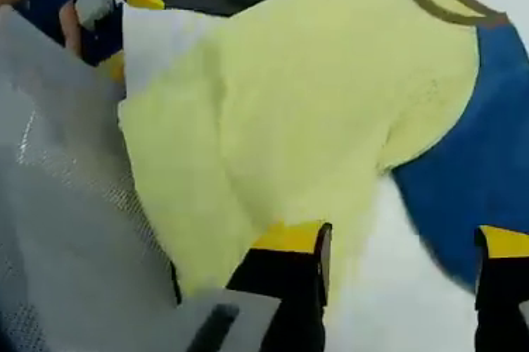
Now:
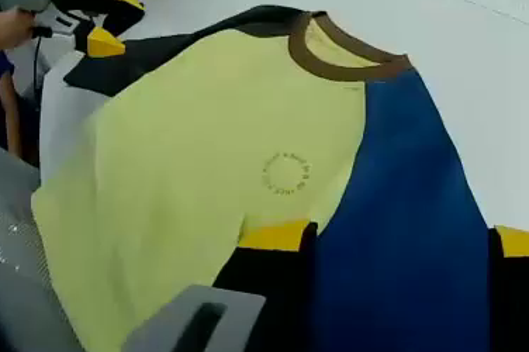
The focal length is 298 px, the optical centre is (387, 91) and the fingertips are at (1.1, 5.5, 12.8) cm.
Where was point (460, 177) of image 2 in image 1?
out of view
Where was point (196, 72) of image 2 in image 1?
[322, 1]
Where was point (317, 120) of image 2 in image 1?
[440, 50]
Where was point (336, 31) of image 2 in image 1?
out of view
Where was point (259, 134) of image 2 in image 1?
[392, 55]
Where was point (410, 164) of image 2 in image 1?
[512, 92]
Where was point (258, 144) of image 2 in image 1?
[389, 65]
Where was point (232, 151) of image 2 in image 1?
[368, 67]
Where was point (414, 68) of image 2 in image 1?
[511, 23]
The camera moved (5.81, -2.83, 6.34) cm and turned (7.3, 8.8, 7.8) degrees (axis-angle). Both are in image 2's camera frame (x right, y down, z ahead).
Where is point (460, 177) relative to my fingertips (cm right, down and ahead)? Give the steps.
In image 1: out of view, so can't triangulate
Estimated depth: about 18.9 cm
Right of the camera: about 4.9 cm
Down from the camera: about 5.8 cm
From the fingertips = (right, down, depth) - fingertips = (4.9, 5.8, 18.9) - (1.1, 5.5, 12.8) = (3.8, 0.3, 6.1) cm
Would closing now pinch that exact spot? no
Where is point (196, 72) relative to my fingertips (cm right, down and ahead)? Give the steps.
In image 1: (322, 1)
Lens distortion: too large to triangulate
Estimated depth: about 25.6 cm
Right of the camera: about -19.3 cm
Down from the camera: about -1.9 cm
From the fingertips = (right, down, depth) - fingertips = (-19.3, -1.9, 25.6) - (1.1, 5.5, 12.8) = (-20.4, -7.4, 12.8) cm
Would closing now pinch that exact spot? no
